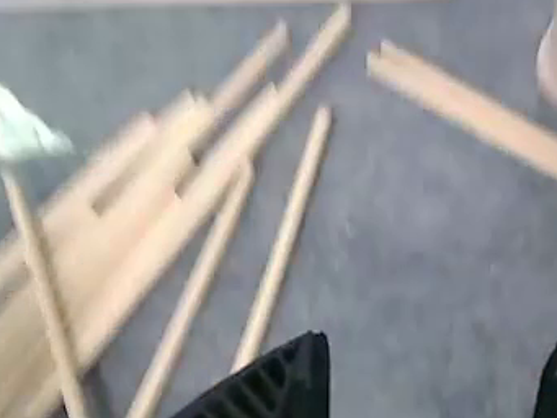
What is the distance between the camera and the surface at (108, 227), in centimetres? 29.7
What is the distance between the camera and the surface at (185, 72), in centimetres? 30.4
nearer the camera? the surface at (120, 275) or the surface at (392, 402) surface at (392, 402)
